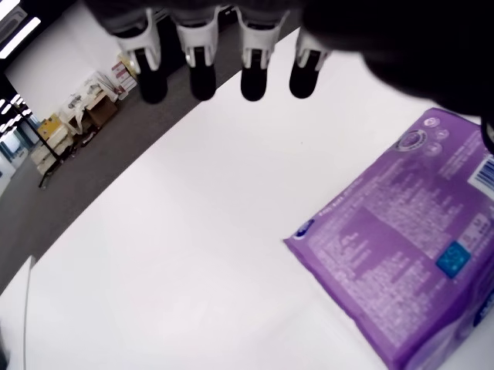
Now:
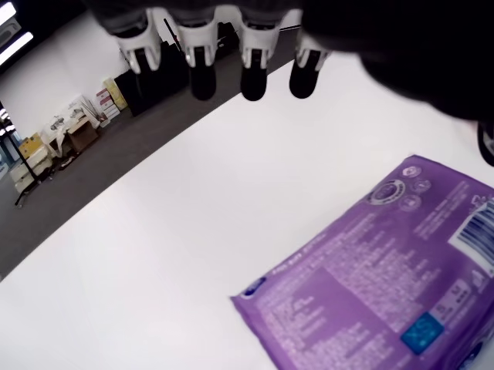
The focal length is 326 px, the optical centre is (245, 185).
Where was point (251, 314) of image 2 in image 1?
[304, 253]
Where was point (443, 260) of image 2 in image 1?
[465, 197]
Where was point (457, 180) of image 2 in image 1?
[471, 130]
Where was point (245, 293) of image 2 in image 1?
[296, 234]
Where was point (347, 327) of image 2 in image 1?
[390, 256]
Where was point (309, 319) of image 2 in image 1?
[357, 252]
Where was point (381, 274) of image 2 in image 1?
[414, 209]
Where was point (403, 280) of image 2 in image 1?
[433, 214]
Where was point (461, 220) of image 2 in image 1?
[477, 163]
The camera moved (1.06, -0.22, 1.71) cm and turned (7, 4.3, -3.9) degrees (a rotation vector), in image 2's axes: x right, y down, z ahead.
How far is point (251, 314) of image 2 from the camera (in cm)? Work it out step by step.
Match in image 1: (304, 253)
Lens distortion: too large to triangulate
Estimated depth ≈ 11.7 cm
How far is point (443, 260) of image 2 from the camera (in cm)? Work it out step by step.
Match in image 1: (465, 197)
Lens distortion: too large to triangulate
Estimated depth ≈ 9.0 cm
